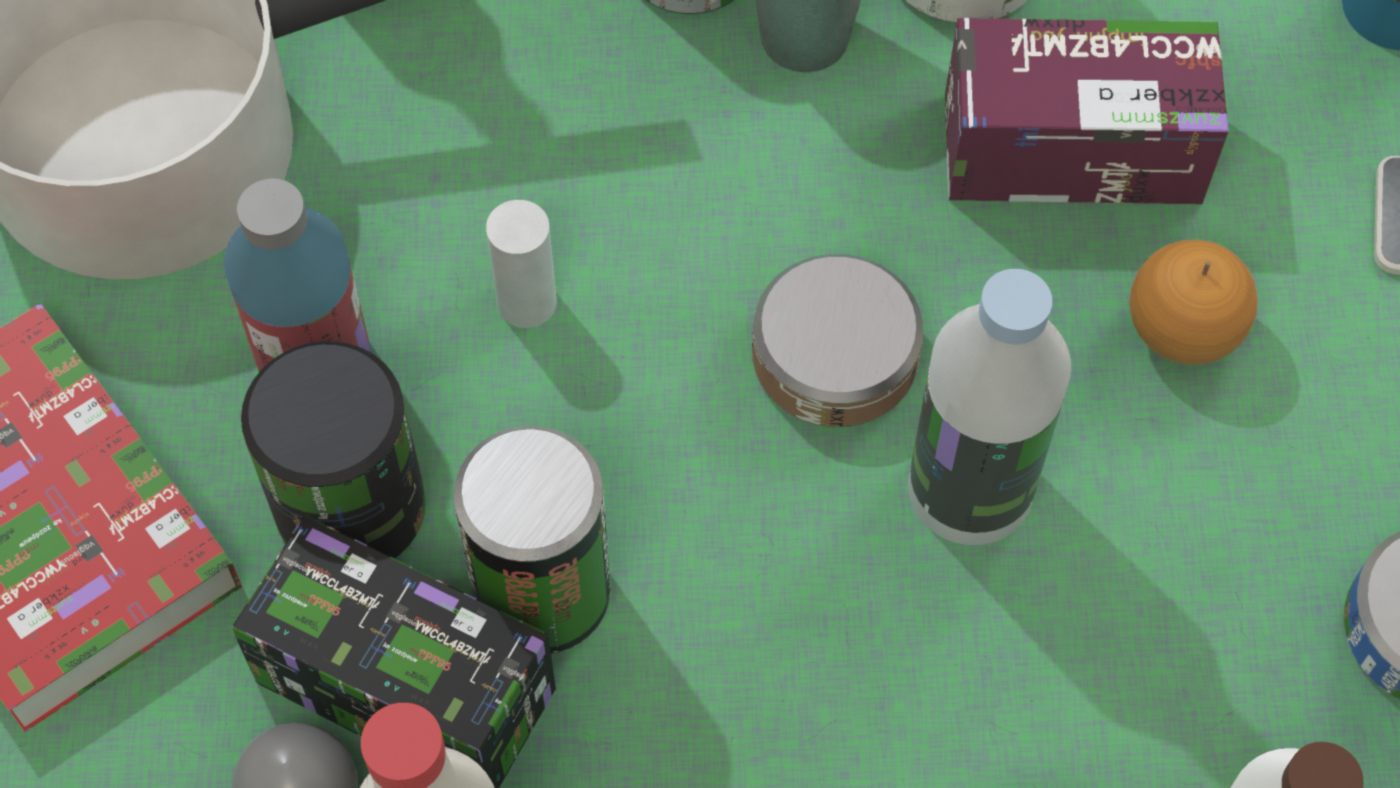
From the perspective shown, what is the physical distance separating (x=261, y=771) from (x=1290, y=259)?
0.59 m

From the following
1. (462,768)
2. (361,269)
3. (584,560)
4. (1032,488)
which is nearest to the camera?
(462,768)

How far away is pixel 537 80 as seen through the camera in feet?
4.30

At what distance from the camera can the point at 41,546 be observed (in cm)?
115.0

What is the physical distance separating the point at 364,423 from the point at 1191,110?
447 millimetres

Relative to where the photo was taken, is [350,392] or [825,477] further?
[825,477]

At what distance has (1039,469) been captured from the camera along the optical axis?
1139mm

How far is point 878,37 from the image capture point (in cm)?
132.4

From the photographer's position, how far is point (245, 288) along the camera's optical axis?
1.12 meters

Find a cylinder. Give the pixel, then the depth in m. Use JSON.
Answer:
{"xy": [522, 263], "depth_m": 1.182}

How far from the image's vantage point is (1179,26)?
1.24 m

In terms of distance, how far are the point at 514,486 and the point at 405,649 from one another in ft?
0.30

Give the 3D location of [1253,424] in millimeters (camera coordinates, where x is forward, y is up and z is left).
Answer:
(1216, -15, -279)

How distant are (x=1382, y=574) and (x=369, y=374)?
1.590ft

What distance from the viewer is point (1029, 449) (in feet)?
3.60

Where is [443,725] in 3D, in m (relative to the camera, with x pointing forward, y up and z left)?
(1.065, -0.146, 0.113)

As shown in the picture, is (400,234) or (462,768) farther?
(400,234)

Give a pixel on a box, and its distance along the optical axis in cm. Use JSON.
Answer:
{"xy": [393, 646], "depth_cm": 108.2}

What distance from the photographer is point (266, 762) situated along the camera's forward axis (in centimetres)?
107.6
